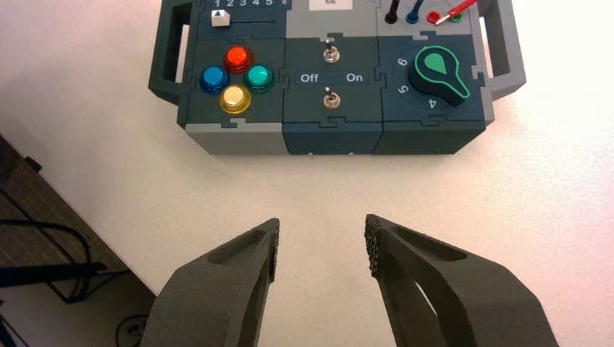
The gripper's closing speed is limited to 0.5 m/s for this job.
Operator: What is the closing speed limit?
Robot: The closing speed limit is 0.5 m/s.
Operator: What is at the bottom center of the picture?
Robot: It is a pair of dark gripper fingers.
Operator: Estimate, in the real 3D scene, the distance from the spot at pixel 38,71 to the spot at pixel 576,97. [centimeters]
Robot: Approx. 74.6 centimeters.
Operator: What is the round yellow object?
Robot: A push button
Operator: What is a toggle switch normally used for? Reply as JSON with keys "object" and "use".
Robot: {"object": "toggle switch", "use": "turning something on or off"}
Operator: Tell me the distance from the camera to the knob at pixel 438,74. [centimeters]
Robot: Approx. 29.4 centimeters.
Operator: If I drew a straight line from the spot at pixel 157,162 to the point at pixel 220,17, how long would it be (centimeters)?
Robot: Approx. 19.8 centimeters.
